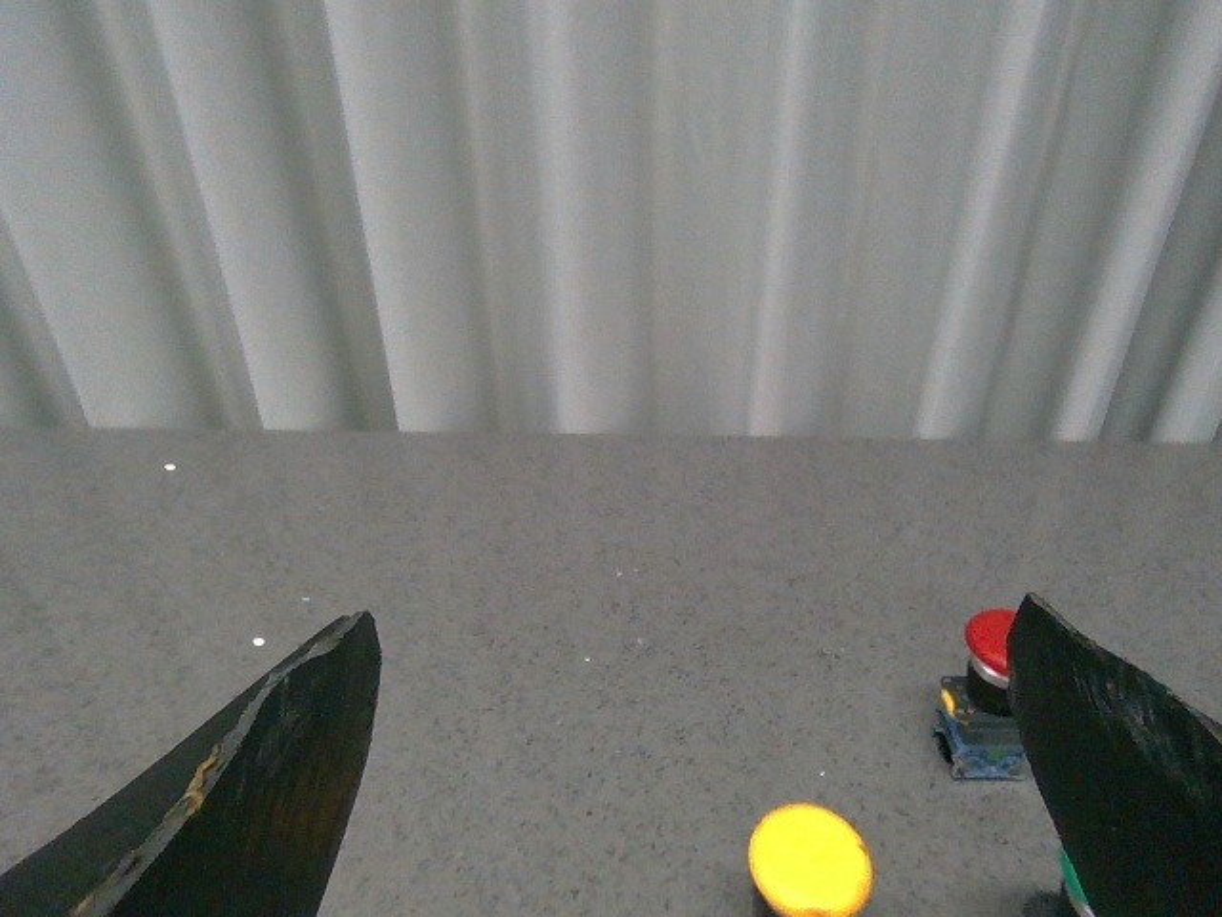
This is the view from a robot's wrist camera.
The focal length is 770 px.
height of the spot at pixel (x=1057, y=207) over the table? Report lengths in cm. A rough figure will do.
It's 18 centimetres up.

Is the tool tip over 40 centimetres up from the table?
No.

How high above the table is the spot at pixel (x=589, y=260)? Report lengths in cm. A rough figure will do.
It's 15 centimetres up.

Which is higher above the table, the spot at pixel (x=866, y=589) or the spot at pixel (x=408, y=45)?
The spot at pixel (x=408, y=45) is higher.

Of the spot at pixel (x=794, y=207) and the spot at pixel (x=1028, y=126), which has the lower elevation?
It's the spot at pixel (x=794, y=207).

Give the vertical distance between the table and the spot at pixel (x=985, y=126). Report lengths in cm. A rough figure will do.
Its height is 24 centimetres.

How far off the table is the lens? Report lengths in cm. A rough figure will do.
It's 30 centimetres up.

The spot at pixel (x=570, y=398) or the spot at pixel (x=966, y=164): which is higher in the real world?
It's the spot at pixel (x=966, y=164).

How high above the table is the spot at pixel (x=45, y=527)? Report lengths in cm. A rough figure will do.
It's 0 centimetres up.

